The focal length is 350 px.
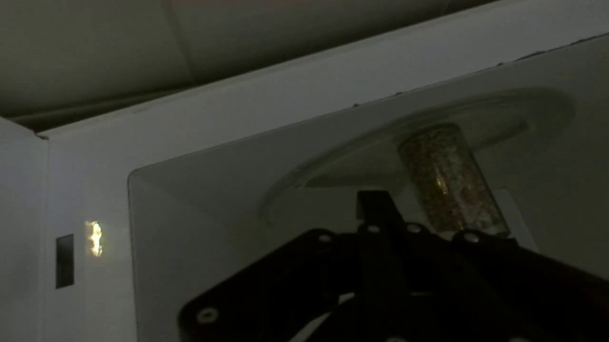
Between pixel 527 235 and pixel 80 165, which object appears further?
pixel 527 235

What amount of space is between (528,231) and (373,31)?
0.381 meters

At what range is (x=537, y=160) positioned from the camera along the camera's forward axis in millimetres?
381

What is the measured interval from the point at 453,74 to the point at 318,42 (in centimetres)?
8.2

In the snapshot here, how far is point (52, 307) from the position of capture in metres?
0.157

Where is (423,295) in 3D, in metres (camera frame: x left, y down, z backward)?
(-0.032, 0.034, -0.096)

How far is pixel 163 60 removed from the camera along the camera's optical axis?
196 mm

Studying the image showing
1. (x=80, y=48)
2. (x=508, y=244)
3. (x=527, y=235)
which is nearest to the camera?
(x=508, y=244)

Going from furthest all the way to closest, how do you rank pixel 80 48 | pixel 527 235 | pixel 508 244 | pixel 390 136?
pixel 527 235, pixel 390 136, pixel 80 48, pixel 508 244

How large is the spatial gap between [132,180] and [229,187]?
0.070 metres

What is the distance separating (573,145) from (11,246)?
0.432 meters

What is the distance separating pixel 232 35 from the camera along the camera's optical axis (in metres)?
0.192

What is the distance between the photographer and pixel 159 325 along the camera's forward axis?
165 mm

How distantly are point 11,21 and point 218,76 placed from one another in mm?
98

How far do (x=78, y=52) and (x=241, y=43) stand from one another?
0.271 feet

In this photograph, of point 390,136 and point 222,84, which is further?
point 390,136

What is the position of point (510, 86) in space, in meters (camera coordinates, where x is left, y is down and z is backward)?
(-0.119, -0.051, -0.204)

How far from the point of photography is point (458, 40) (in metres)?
0.184

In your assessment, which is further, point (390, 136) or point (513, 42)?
point (390, 136)

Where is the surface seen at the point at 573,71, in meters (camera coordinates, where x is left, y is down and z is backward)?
(-0.156, -0.060, -0.206)

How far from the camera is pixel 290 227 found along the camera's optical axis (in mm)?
388

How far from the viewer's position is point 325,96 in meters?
0.181

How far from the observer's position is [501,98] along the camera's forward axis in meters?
0.216
